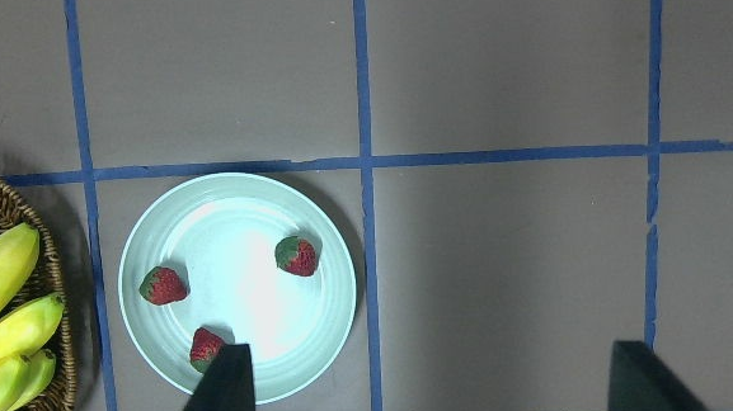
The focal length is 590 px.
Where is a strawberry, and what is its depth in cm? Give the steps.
Position in the image: (161, 287)
Opposite edges: (147, 273), (175, 301)
Apparent span = √((175 − 147)² + (301 − 273)²) = 40 px
Physical span ≈ 3.3 cm
Distance = focal length × physical span / apparent span = 590 × 3.3 / 40 = 48.7 cm
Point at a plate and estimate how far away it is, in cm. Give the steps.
Position in the image: (215, 230)
Opposite edges: (119, 268), (355, 303)
Apparent span = √((355 − 119)² + (303 − 268)²) = 239 px
Physical span ≈ 19.9 cm
Distance = focal length × physical span / apparent span = 590 × 19.9 / 239 = 49.1 cm
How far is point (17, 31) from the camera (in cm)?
49.5
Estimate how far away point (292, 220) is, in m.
0.50
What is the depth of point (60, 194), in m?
0.51
